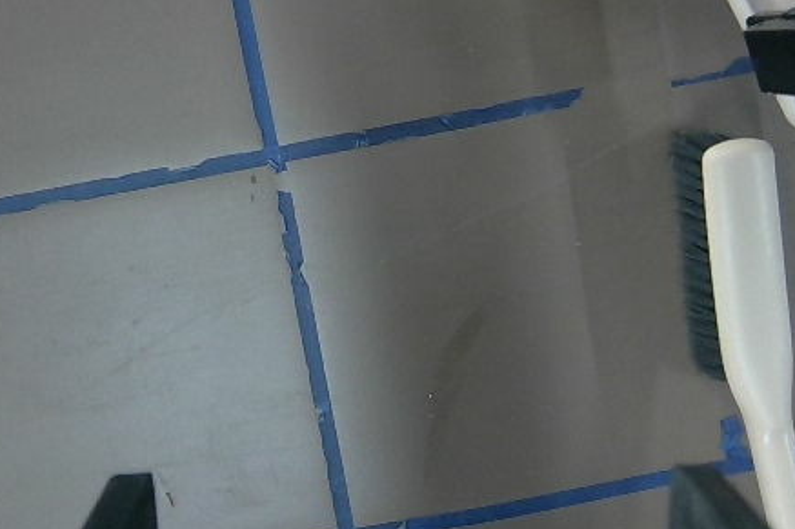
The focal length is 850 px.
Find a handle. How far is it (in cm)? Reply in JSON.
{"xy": [743, 215], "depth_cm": 44.8}
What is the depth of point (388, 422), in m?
0.51
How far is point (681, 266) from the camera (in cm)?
50.2
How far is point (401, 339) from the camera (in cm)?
50.8
